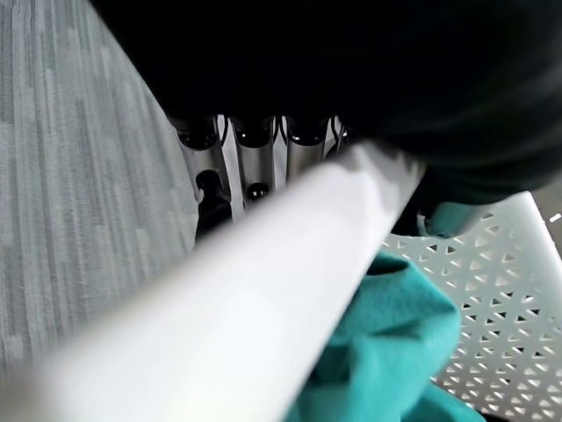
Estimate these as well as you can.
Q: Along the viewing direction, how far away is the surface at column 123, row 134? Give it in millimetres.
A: 808 millimetres.
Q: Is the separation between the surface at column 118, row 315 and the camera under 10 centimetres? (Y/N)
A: Y.
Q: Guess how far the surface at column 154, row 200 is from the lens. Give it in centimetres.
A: 80.4 centimetres.
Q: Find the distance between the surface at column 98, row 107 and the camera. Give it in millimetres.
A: 781 millimetres.
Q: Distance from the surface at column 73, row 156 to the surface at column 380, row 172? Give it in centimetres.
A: 84.1 centimetres.
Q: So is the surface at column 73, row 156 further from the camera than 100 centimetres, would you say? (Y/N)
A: N.
